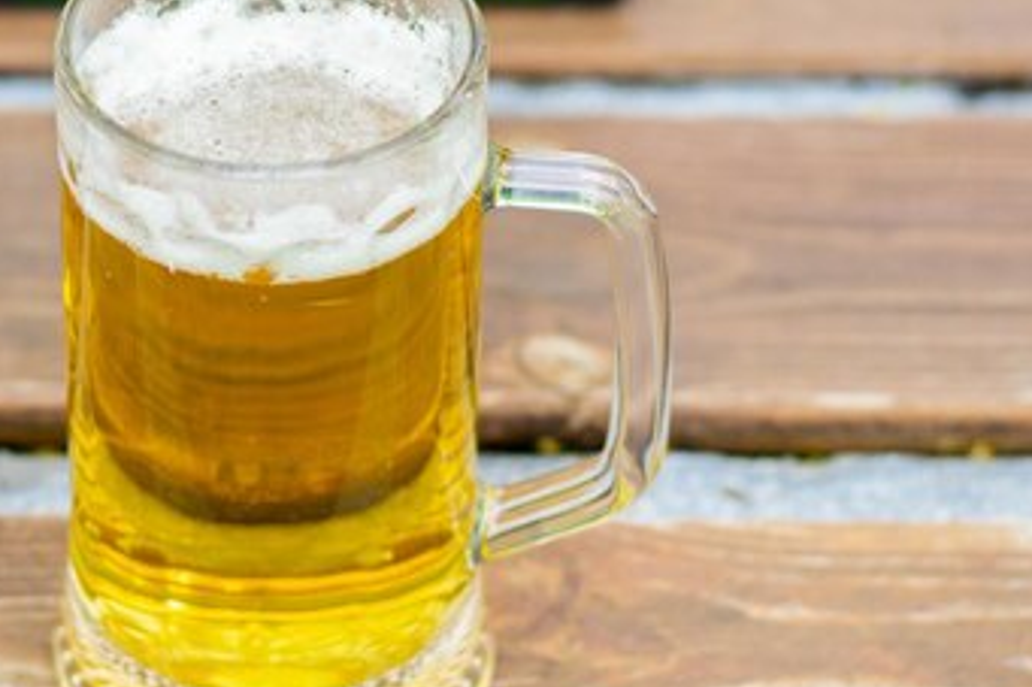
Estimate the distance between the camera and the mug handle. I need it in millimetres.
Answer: The camera is 777mm from the mug handle.
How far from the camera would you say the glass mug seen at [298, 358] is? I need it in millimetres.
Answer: It's 738mm away.
